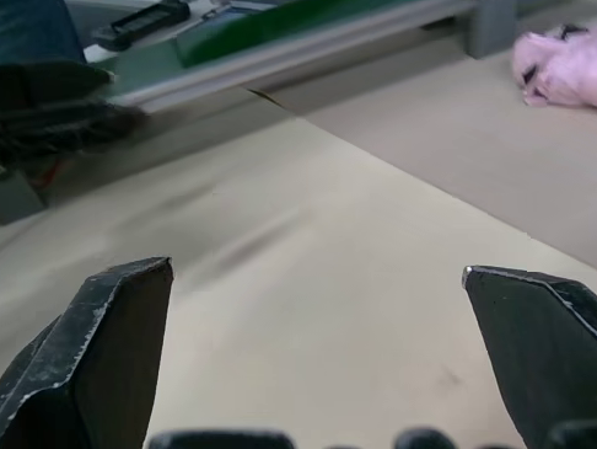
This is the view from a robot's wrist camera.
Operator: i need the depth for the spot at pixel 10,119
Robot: approximately 28 cm
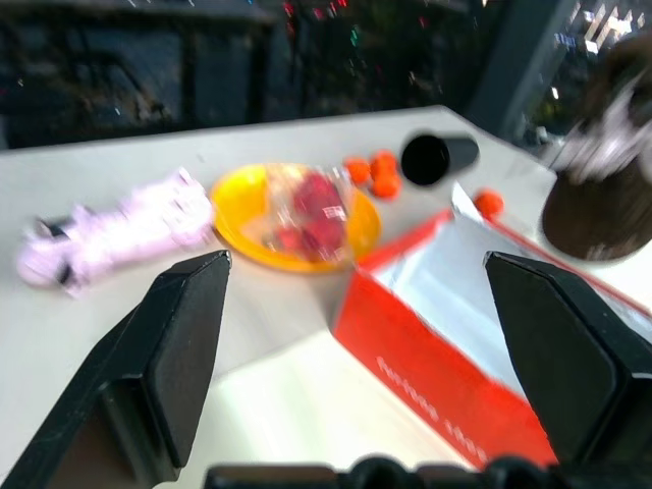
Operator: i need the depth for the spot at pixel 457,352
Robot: approximately 26 cm
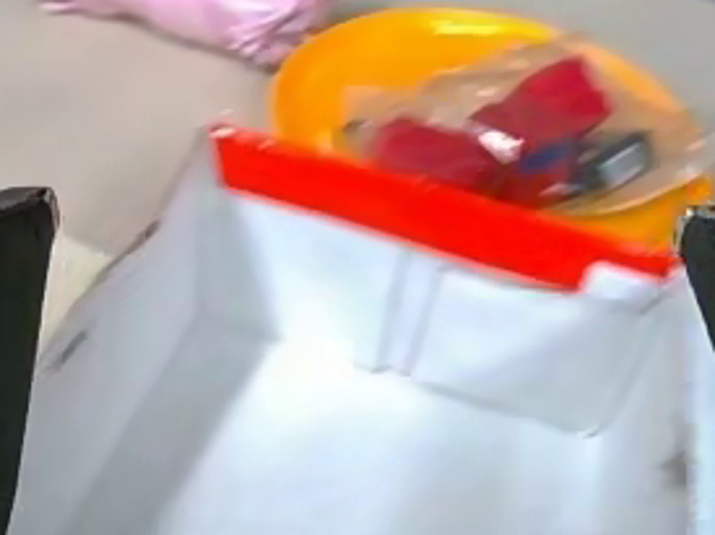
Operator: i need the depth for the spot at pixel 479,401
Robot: approximately 34 cm
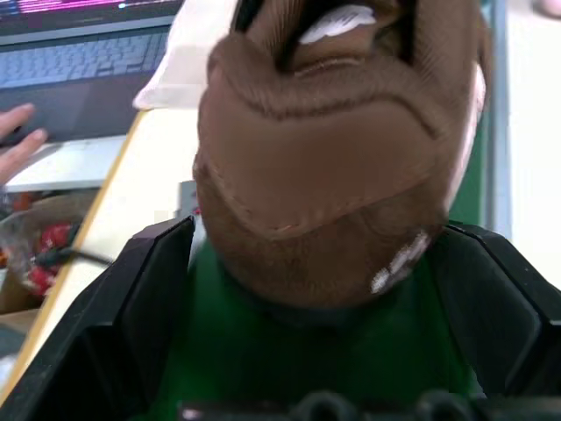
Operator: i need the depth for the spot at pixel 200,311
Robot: approximately 10 cm
